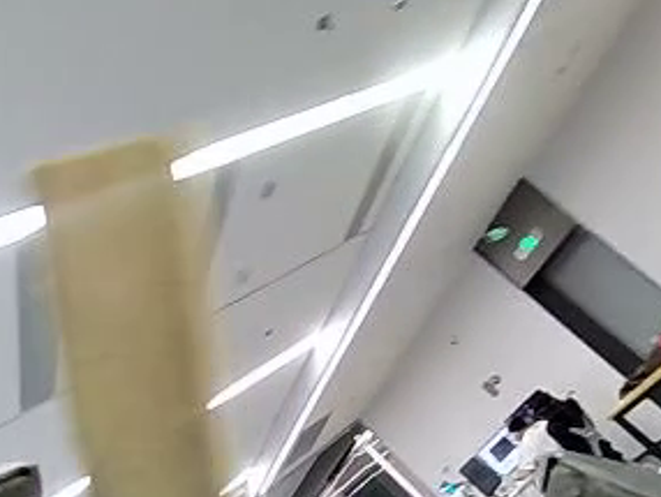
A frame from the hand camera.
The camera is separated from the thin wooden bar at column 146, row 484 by ten centimetres.
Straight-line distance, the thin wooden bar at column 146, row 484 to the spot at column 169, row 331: two centimetres.
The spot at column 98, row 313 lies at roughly ten centimetres from the camera.
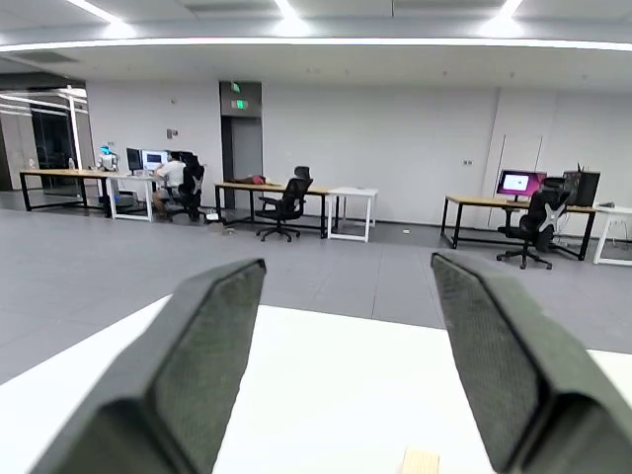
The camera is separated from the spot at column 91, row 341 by fifty centimetres.
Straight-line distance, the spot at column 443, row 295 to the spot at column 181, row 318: seven centimetres.
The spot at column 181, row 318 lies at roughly six centimetres from the camera.
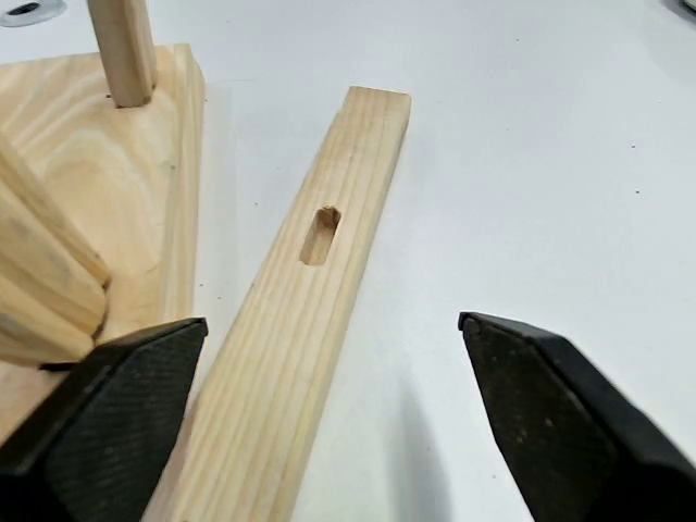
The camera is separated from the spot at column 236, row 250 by fifteen centimetres.
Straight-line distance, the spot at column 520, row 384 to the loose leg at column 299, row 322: seven centimetres.
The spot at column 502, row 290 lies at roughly fourteen centimetres from the camera.
